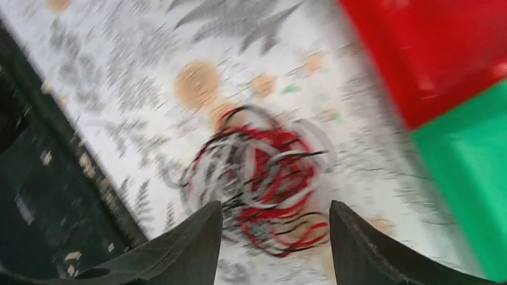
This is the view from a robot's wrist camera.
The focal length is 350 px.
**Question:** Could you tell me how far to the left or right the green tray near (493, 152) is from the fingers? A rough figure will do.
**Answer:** It comes to 14 cm right.

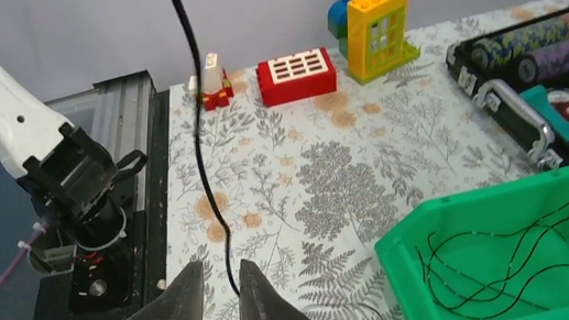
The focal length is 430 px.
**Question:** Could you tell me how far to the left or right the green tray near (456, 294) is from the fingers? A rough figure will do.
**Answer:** It comes to 21 cm right.

